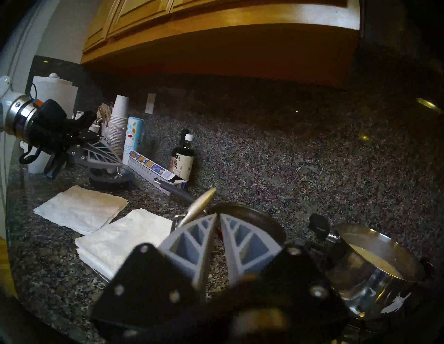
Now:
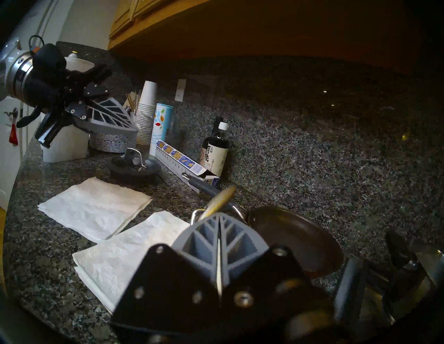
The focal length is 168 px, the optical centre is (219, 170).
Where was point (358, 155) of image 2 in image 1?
[296, 158]
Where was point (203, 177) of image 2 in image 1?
[173, 182]
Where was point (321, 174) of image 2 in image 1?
[269, 175]
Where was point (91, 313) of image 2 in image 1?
[90, 284]
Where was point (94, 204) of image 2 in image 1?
[80, 207]
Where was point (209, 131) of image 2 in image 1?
[177, 141]
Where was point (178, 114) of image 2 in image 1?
[148, 126]
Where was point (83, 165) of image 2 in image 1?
[64, 175]
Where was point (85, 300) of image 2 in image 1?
[84, 275]
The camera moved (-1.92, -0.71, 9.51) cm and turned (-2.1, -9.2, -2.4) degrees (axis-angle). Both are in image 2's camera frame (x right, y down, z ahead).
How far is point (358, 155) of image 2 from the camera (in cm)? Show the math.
Match in image 1: (296, 158)
Lens distortion: too large to triangulate
Estimated depth ≈ 36.6 cm
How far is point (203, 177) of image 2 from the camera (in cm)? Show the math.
Match in image 1: (173, 182)
Lens distortion: small
With the camera's turn undone = (173, 182) rotated by (2.1, 9.2, 2.4) degrees = (201, 174)
Disparity in y = 174 - 177 = -3 px, too small to triangulate
Estimated depth ≈ 46.8 cm
